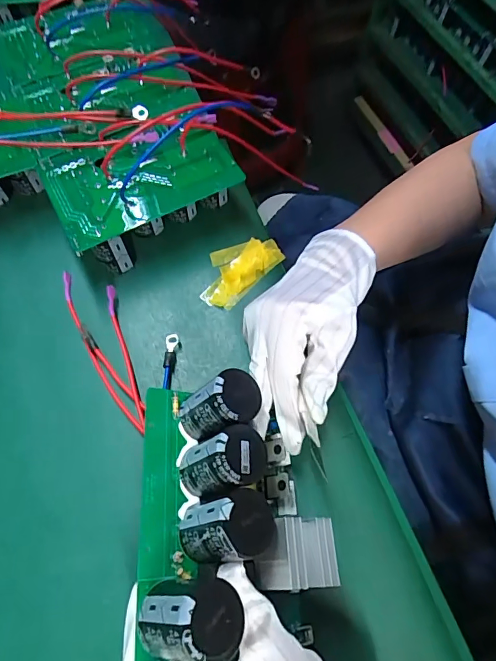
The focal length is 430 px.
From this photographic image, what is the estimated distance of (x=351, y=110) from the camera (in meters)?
1.317

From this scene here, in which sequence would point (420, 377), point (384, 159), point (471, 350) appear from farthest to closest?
point (384, 159) → point (420, 377) → point (471, 350)

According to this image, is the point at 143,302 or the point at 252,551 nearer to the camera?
the point at 252,551

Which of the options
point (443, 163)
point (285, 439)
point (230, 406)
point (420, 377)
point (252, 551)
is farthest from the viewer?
point (420, 377)

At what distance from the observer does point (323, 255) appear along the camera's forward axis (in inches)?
12.59

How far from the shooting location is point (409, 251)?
385mm

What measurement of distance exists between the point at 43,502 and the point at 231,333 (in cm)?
19.4

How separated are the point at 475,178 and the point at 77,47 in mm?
427

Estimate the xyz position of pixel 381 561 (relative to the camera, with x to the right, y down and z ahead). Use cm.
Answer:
(9.1, 15.7, 29.9)

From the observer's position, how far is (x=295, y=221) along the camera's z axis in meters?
0.564

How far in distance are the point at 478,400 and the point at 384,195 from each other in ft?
0.611

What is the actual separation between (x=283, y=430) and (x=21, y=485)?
20.4cm

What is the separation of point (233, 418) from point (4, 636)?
21.9 centimetres

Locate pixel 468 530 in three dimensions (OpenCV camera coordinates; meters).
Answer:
(0.194, 0.175, 0.387)

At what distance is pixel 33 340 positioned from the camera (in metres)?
0.364

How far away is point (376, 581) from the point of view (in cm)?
29.6

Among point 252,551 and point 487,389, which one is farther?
point 487,389

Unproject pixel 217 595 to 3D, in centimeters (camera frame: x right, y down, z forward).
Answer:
(-1.5, 12.6, 21.0)

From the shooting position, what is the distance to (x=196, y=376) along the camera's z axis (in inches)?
14.02

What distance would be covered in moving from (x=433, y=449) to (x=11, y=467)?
0.357 m

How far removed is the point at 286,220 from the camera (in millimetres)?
567

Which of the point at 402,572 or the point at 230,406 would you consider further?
the point at 402,572

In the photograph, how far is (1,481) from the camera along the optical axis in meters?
0.325
